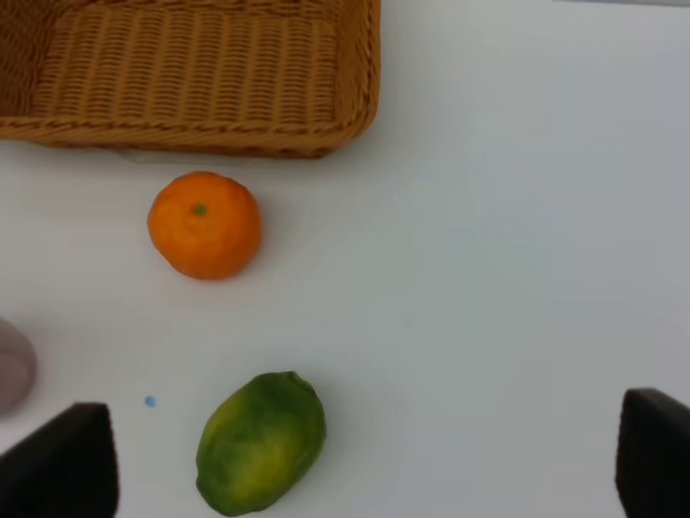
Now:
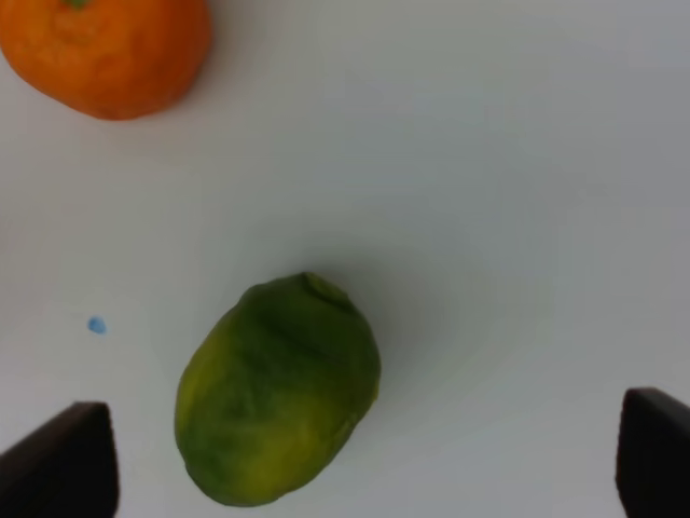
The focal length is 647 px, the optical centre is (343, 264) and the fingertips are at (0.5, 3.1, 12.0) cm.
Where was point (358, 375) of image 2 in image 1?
[313, 428]
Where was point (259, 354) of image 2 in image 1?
[260, 404]
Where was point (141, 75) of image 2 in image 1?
[224, 252]
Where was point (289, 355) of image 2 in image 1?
[277, 407]
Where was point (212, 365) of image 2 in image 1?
[231, 408]
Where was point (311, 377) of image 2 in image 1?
[287, 420]
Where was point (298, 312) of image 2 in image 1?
[285, 387]
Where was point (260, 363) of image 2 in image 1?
[260, 409]
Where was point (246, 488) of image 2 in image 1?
[236, 487]
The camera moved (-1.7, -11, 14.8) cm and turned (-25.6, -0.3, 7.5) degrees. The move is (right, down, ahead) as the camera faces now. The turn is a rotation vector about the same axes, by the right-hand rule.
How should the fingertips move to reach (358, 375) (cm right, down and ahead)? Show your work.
Same point in image 1: (313, 428)
Lens distortion: small
With the camera's turn undone = (313, 428) rotated by (25.6, 0.3, -7.5) degrees = (319, 137)
Parallax in y = 137 - 375 = -238 px
Pixels from centre = 137 - 264 = -127 px
Depth = (focal length · move down - pixels from centre · move ahead) / parallax = (647 · (-11) - (-127) · 14.8) / (-238) = (-7117 - (-1879.6)) / (-238) = -5237.4 / (-238) = 22.0 cm
Right of the camera = (x - centre x) · depth / focal length = (358 - 343) · 22.0 / 647 = 0.5 cm
Down from the camera = (y - centre y) · depth / focal length = (375 - 264) · 22.0 / 647 = 3.8 cm
From the fingertips = (right, down, depth) - fingertips = (0.5, 3.8, 22.0) - (0.5, 3.1, 12.0) = (0.0, 0.7, 10.0) cm
If I closed now, would that point be between the fingertips? no
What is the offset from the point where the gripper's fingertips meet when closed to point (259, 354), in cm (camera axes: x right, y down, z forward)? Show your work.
Same point in image 1: (260, 404)
Lens distortion: small
With the camera's turn undone = (260, 404) rotated by (25.6, 0.3, -7.5) degrees = (263, 120)
Parallax in y = 120 - 354 = -234 px
Pixels from centre = 120 - 264 = -144 px
Depth = (focal length · move down - pixels from centre · move ahead) / parallax = (647 · (-11) - (-144) · 14.8) / (-234) = (-7117 - (-2131.2)) / (-234) = -4985.8 / (-234) = 21.3 cm
Right of the camera = (x - centre x) · depth / focal length = (259 - 343) · 21.3 / 647 = -2.8 cm
Down from the camera = (y - centre y) · depth / focal length = (354 - 264) · 21.3 / 647 = 3.0 cm
From the fingertips = (right, down, depth) - fingertips = (-2.8, 3.0, 21.3) - (0.5, 3.1, 12.0) = (-3.3, -0.1, 9.3) cm
If I closed now, would that point be between the fingertips? no
